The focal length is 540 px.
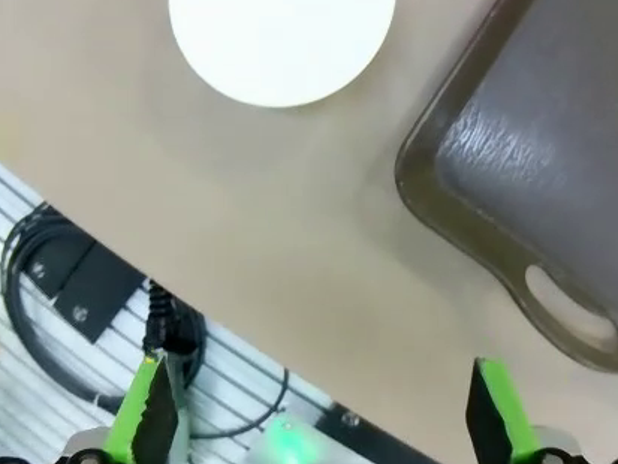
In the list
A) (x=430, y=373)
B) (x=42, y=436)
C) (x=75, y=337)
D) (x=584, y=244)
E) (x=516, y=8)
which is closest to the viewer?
(x=516, y=8)

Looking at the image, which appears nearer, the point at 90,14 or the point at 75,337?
the point at 90,14

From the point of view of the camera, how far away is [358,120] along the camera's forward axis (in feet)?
0.99

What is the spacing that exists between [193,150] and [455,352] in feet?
0.66

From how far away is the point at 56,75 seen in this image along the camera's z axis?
0.32m

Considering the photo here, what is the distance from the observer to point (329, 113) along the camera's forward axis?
302 mm

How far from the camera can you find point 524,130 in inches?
11.21

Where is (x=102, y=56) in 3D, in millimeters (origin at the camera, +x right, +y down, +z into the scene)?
(-131, -111, 315)

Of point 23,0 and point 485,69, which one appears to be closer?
point 485,69

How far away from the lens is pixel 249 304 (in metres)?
0.34

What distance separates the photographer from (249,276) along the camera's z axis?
332 mm

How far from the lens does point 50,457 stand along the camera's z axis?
0.59 m

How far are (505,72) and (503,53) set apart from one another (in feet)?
0.04

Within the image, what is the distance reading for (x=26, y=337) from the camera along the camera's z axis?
53.8cm

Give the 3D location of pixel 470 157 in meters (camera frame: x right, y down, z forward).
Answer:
(0.091, -0.041, 0.294)

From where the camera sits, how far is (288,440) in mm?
515

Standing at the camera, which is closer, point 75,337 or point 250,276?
point 250,276

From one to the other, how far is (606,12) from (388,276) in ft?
0.67

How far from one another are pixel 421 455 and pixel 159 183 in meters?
0.36

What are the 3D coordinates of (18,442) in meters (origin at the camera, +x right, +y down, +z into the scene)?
(-0.373, 0.273, 0.595)

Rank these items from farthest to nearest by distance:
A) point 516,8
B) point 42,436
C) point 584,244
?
point 42,436
point 584,244
point 516,8

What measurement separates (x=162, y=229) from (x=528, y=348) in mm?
242

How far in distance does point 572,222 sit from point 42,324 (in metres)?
0.52
